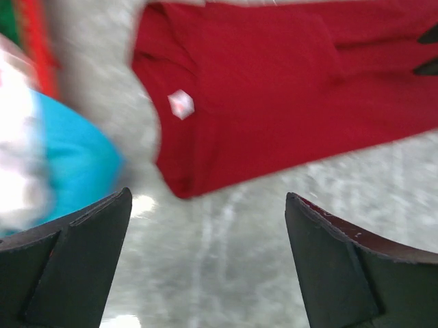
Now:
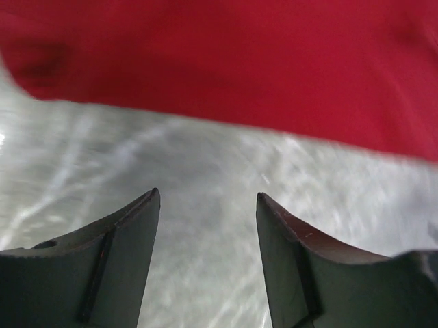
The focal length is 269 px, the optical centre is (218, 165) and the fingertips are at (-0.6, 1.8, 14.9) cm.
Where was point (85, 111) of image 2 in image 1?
[205, 199]
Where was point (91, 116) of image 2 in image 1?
[209, 200]
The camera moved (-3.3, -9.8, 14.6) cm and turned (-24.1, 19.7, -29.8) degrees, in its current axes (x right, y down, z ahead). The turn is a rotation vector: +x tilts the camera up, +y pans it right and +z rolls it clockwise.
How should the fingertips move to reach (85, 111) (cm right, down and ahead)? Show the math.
In image 1: (205, 199)
Lens distortion: small
Without the rotation = (205, 199) rotated by (24.1, -19.7, 29.8) degrees = (121, 46)
Shift in y = 46 − 111 = -65 px
Pixels from centre = 46 − 165 = -119 px
Depth = (focal length × move down − pixels from centre × move ahead) ÷ shift = (269 × (-9.8) − (-119) × 14.6) ÷ (-65) = (-2636.2 − (-1737.4)) ÷ (-65) = -898.8 ÷ (-65) = 13.8 cm
Right of the camera = (x − centre x) × depth ÷ focal length = (85 − 218) × 13.8 ÷ 269 = -6.8 cm
Down from the camera = (y − centre y) × depth ÷ focal length = (111 − 165) × 13.8 ÷ 269 = -2.8 cm
Offset = (right, down, depth) − fingertips = (-6.8, -2.8, 13.8) − (-0.6, 1.8, 14.9) = (-6.2, -4.6, -1.1) cm
Between the fingers? no
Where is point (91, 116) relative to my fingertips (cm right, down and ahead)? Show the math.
In image 1: (209, 200)
Lens distortion: small
Without the rotation = (209, 200) rotated by (24.1, -19.7, 29.8) degrees = (125, 50)
Shift in y = 50 − 116 = -66 px
Pixels from centre = 50 − 165 = -115 px
Depth = (focal length × move down − pixels from centre × move ahead) ÷ shift = (269 × (-9.8) − (-115) × 14.6) ÷ (-66) = (-2636.2 − (-1679)) ÷ (-66) = -957.2 ÷ (-66) = 14.5 cm
Right of the camera = (x − centre x) × depth ÷ focal length = (91 − 218) × 14.5 ÷ 269 = -6.8 cm
Down from the camera = (y − centre y) × depth ÷ focal length = (116 − 165) × 14.5 ÷ 269 = -2.6 cm
Offset = (right, down, depth) − fingertips = (-6.8, -2.6, 14.5) − (-0.6, 1.8, 14.9) = (-6.2, -4.4, -0.4) cm
Between the fingers? no
